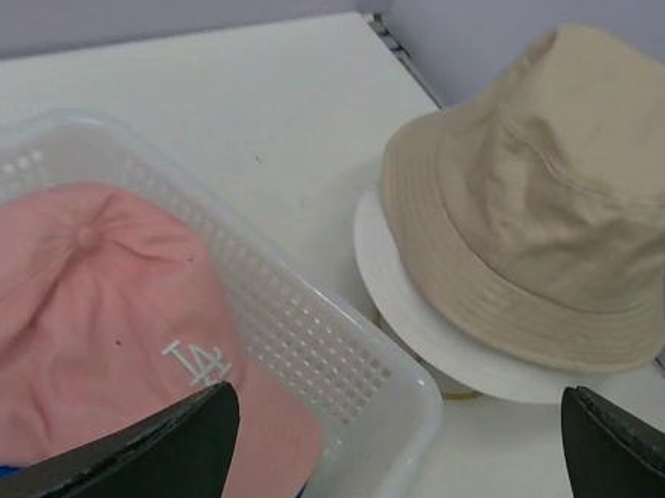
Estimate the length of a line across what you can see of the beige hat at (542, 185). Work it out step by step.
True span: about 21.0 cm
Edge pixels: (493, 346), (592, 28)
Span in pixels = sqrt((592 - 493)^2 + (346 - 28)^2) = 333 px
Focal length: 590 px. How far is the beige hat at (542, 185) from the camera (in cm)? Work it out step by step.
Depth = focal length * true span / span in pixels = 590 * 21.0 / 333 = 37.2 cm
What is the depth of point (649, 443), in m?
0.102
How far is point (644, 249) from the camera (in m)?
0.348
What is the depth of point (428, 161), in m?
0.429
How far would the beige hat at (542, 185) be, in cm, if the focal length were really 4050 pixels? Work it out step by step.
Depth = focal length * true span / span in pixels = 4050 * 21.0 / 333 = 255.4 cm
